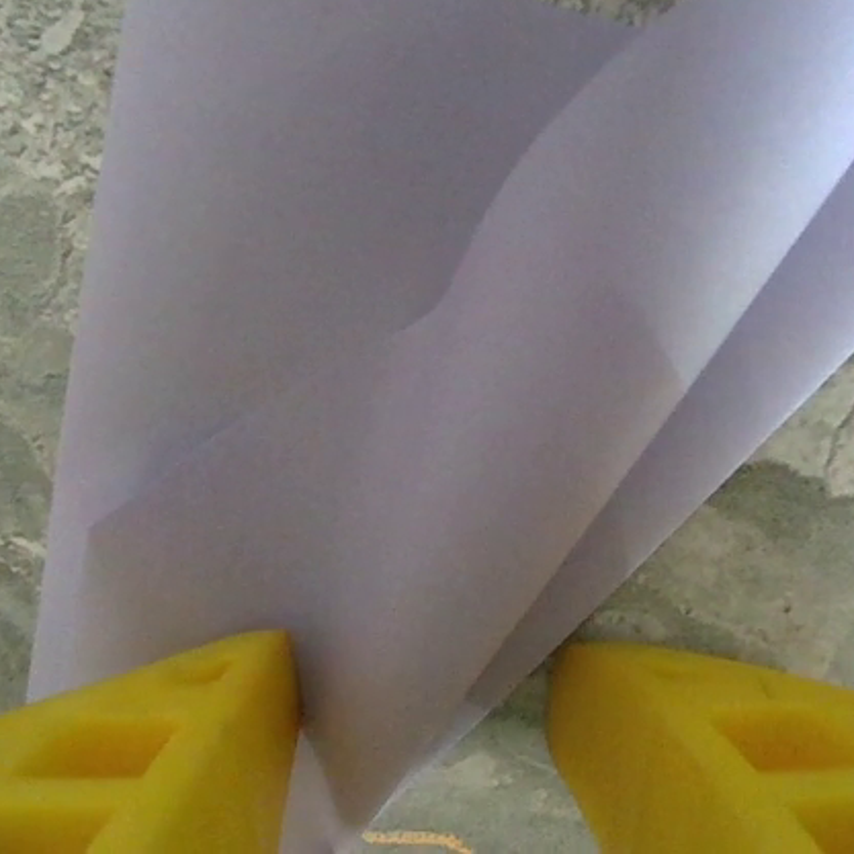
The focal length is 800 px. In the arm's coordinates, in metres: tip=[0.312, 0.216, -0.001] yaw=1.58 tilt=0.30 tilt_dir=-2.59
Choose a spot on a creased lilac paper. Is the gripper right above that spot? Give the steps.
Creased lilac paper: at (398, 281)
Spot straight below the gripper: (449, 666)
Gap right in the image ≈ -0.004 m
Gap up in the image ≈ 0.046 m
Image right, in the arm's axes = (cos(yaw), sin(yaw)) = (cos(1.58), sin(1.58)) = (-0.009, 1.000)
Image up, in the arm's axes = (-sin(yaw), cos(yaw)) = (-1.000, -0.009)
Move = gap right · image right + gap up · image up = -0.004 · (-0.009, 1.000) + 0.046 · (-1.000, -0.009) = (-0.046, -0.004) m
Goal = tip + move = (0.312, 0.216) + (-0.046, -0.004) = (0.266, 0.212) m
Length of the move = √((-0.046)² + (-0.004)²) = 0.046 m
Lined up (within 0.02 m)? 0.046 ≥ 0.02, so no
